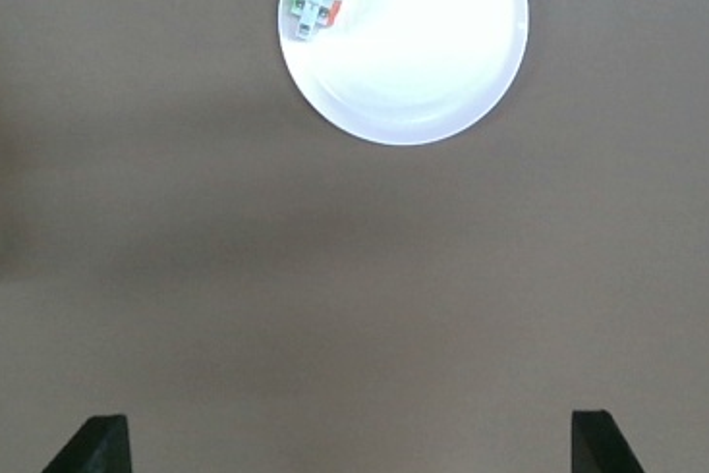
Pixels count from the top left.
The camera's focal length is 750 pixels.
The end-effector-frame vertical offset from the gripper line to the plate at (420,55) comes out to nine centimetres up.
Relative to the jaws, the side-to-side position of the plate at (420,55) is three centimetres to the right.
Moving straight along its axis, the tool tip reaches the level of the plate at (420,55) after forty-two centimetres.
